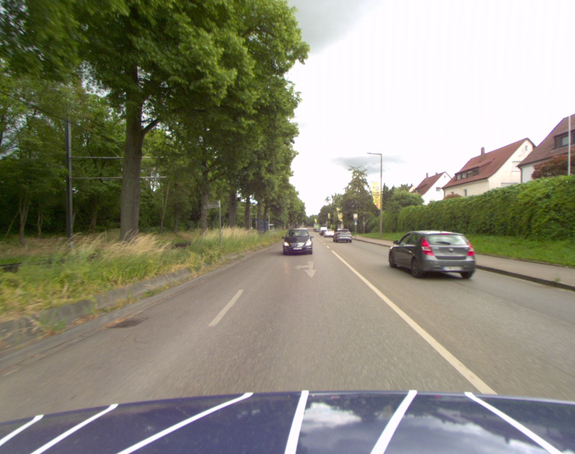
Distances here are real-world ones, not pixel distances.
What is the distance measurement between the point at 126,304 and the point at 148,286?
1.51m

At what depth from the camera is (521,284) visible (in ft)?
29.7

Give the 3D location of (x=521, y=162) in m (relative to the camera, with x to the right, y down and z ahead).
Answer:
(24.74, -6.76, 32.11)

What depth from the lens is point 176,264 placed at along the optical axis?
11.9m

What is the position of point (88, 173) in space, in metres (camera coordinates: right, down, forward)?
(-17.23, -4.65, 29.08)

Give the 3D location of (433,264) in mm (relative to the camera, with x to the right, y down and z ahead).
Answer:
(3944, 1001, 8280)

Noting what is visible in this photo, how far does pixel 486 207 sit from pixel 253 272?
15844 mm

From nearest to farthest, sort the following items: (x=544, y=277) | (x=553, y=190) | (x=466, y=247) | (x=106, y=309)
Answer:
(x=106, y=309) → (x=466, y=247) → (x=544, y=277) → (x=553, y=190)

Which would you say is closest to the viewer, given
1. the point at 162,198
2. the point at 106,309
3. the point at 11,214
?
the point at 106,309

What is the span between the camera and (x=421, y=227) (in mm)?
31481

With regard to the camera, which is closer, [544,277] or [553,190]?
[544,277]

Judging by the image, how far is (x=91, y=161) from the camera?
30791 mm

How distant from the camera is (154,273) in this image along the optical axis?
28.2ft

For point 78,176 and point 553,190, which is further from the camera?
point 78,176

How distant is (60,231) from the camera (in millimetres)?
28371

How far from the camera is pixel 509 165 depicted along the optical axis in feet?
123

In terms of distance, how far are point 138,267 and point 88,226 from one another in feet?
95.9

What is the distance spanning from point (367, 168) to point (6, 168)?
56.1 m

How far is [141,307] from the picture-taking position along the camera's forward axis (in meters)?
6.89

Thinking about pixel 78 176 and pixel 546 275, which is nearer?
pixel 546 275

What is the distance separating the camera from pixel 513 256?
13832 mm

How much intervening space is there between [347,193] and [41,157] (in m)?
50.2

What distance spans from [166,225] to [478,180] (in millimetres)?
43879
